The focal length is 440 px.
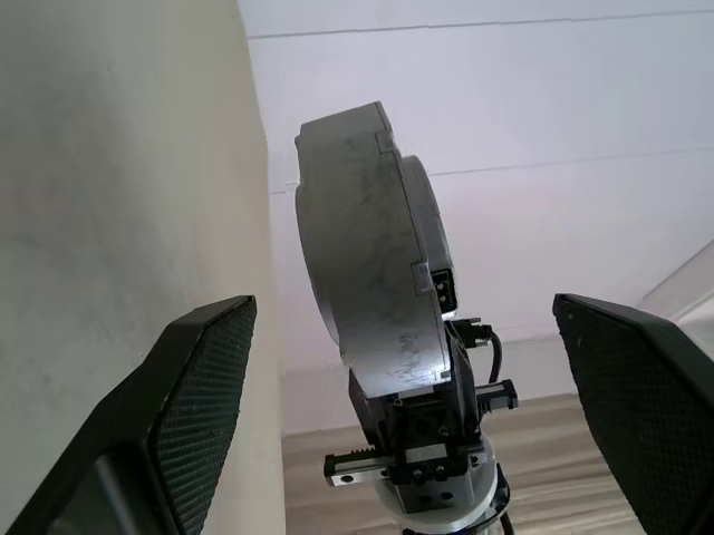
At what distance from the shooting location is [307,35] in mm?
721

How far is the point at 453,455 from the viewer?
0.197 meters

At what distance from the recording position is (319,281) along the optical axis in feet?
0.333

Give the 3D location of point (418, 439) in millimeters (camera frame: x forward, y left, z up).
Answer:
(195, -28, -75)

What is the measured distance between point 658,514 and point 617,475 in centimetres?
1.1

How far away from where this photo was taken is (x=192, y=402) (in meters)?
0.067

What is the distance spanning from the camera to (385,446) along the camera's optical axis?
0.203 meters

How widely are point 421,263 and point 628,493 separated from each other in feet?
0.187

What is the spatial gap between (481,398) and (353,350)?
152 millimetres

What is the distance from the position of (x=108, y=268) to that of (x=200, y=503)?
15.4 cm

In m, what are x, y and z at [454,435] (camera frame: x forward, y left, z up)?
(0.197, -0.044, -0.074)

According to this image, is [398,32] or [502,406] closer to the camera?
[502,406]

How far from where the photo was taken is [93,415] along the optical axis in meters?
0.062

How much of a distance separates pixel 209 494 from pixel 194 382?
2.2cm

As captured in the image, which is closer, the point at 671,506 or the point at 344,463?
the point at 671,506

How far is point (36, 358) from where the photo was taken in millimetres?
141

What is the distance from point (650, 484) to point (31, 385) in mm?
165

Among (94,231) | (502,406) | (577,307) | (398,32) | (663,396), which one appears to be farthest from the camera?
(398,32)

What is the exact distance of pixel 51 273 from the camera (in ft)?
0.506

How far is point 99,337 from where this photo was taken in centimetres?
17.8

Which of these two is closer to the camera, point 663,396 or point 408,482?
point 663,396

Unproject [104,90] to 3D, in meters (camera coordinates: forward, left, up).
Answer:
(0.213, 0.123, 0.088)

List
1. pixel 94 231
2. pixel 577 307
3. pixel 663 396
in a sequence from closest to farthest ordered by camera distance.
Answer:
pixel 663 396 < pixel 577 307 < pixel 94 231
